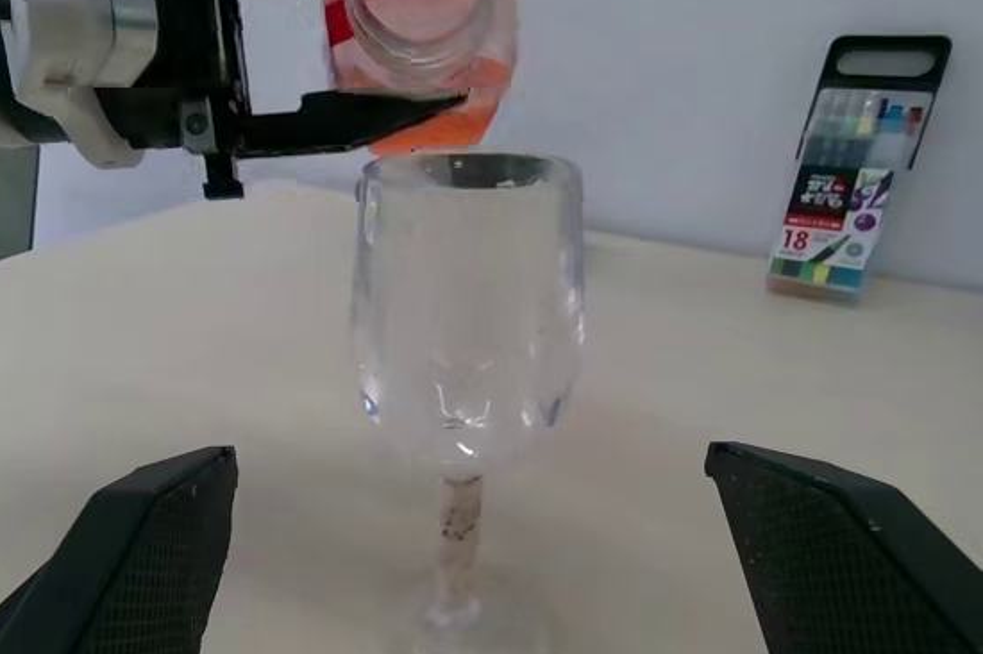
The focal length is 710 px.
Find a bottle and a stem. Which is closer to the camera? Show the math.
Bottle: pixel (408, 34), depth ≈ 19.3 cm
Stem: pixel (465, 492), depth ≈ 21.9 cm
Compare the depths: 19.3 < 21.9
Closer to the camera: bottle
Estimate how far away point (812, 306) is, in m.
0.53
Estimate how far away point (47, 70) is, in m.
0.17
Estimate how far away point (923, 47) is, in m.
0.50
